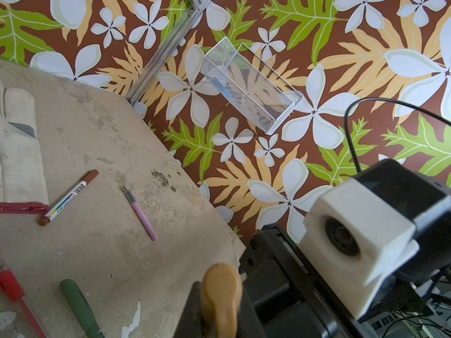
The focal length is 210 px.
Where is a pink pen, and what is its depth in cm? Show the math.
Location: (142, 215)
Edge pixels: (124, 187), (156, 240)
Span in pixels = √((156 - 124)² + (240 - 187)²) = 62 px
Actual span ≈ 11.7 cm
Depth = focal length · actual span / span in pixels = 210 · 11.7 / 62 = 39.6 cm
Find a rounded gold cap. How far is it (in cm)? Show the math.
Location: (221, 293)
Edge pixels: (200, 312), (237, 314)
Span in pixels = √((237 - 200)² + (314 - 312)²) = 37 px
Actual span ≈ 1.1 cm
Depth = focal length · actual span / span in pixels = 210 · 1.1 / 37 = 6.2 cm
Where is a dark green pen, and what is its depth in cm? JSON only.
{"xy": [87, 318], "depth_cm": 23.3}
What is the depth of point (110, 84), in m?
0.694
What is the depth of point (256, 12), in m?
0.650
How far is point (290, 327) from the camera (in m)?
0.116
